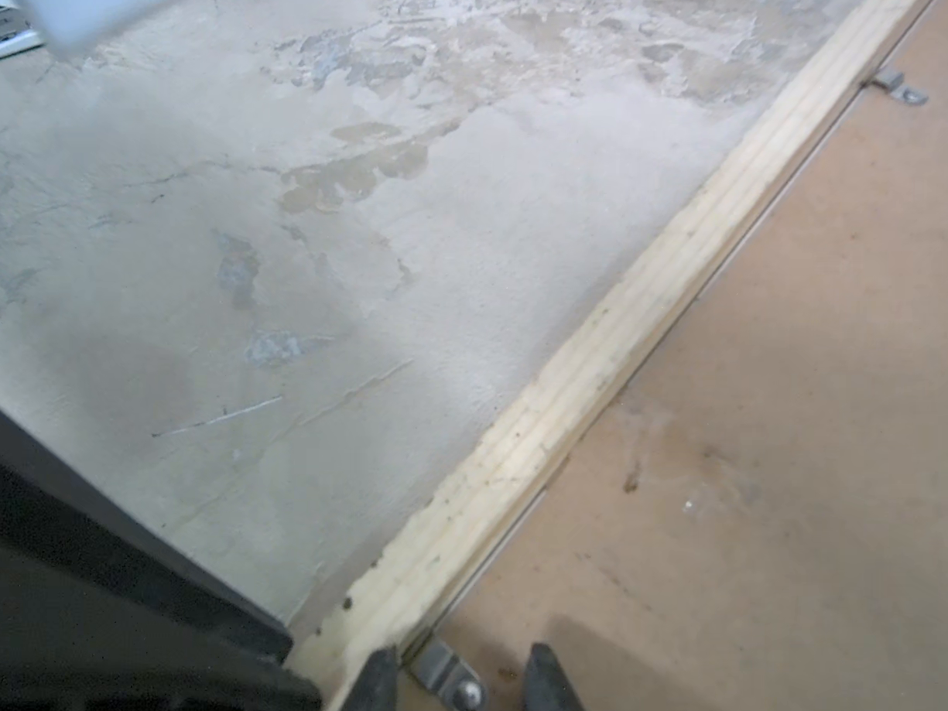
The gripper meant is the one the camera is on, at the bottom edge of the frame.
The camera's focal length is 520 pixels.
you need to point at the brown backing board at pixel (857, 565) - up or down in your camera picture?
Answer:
Up, in the image.
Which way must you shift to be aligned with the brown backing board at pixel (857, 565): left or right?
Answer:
Right, no doubt.
